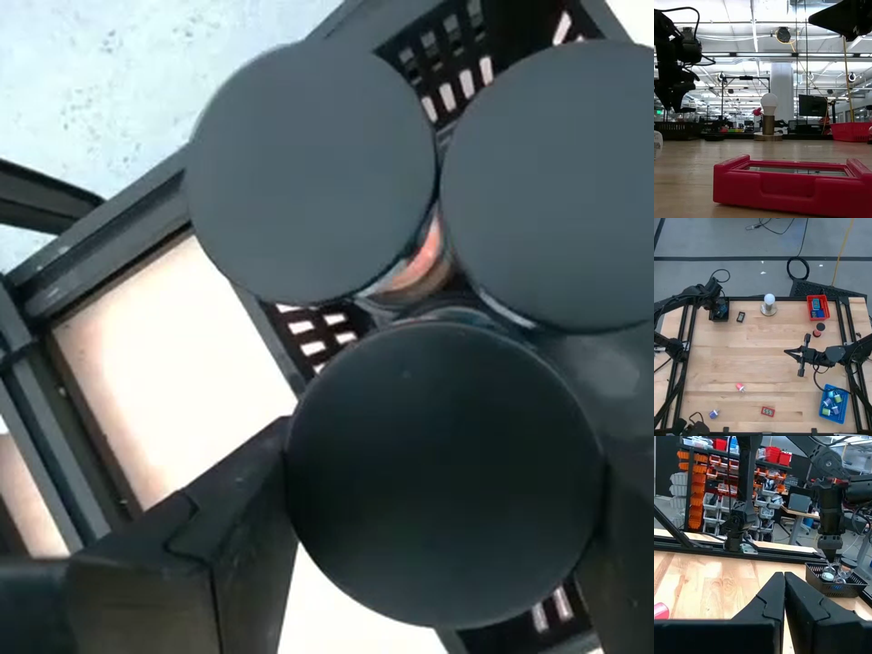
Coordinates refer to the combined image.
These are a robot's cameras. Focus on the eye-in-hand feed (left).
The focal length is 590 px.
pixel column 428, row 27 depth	14.4 cm
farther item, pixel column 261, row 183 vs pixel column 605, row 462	Pixel column 261, row 183
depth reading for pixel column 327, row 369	8.8 cm
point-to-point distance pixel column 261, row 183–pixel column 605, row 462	7.2 cm
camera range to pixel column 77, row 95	117.5 cm
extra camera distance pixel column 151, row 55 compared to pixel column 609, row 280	104.7 cm
